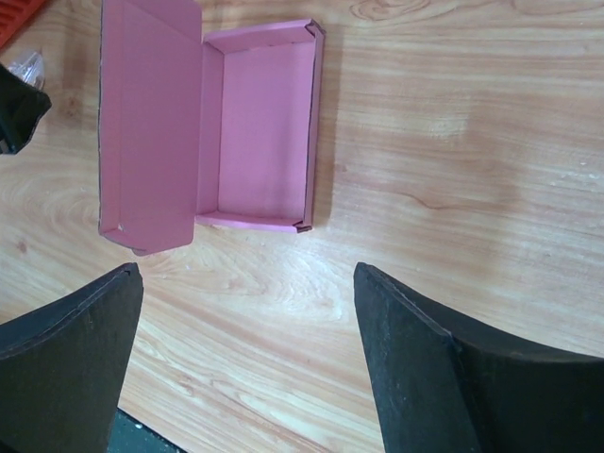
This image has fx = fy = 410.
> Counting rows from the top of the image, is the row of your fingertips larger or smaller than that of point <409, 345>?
Smaller
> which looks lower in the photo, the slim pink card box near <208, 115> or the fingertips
The fingertips
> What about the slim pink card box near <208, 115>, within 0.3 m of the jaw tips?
Yes
